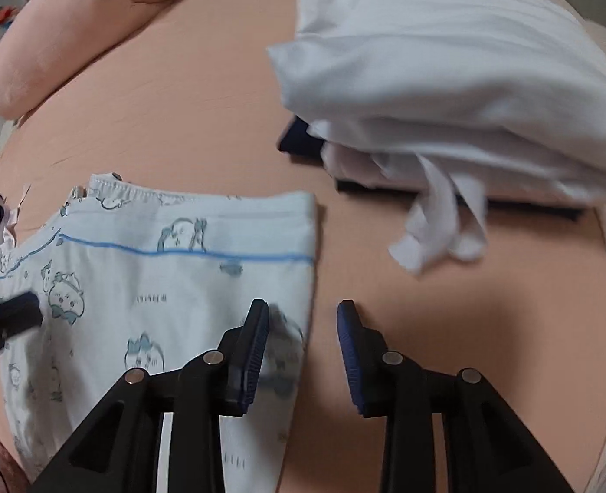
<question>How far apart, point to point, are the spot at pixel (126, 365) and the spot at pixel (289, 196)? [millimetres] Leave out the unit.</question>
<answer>122</answer>
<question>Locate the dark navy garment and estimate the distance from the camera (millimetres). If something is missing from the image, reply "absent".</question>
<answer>(301, 138), 125mm</answer>
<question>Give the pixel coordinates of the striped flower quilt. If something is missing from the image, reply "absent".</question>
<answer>absent</answer>
